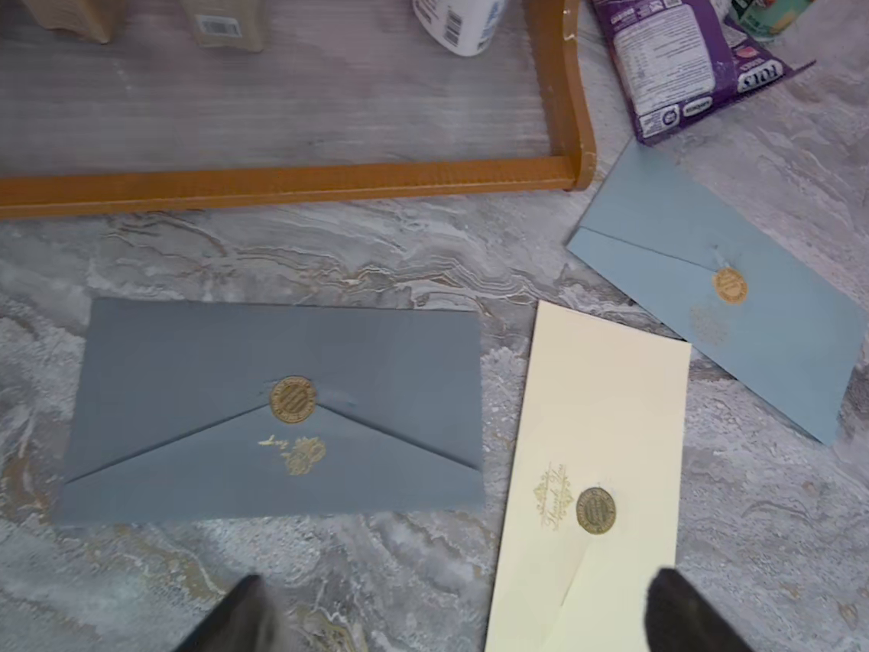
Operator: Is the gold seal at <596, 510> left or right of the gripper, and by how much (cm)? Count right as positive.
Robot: +8.2
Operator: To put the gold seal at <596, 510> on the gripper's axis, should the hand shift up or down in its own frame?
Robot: down
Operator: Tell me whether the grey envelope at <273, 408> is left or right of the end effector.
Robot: left
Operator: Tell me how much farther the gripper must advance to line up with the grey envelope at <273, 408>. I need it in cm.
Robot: 17.0
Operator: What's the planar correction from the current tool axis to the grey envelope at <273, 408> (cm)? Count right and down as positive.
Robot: -10.5, +9.1
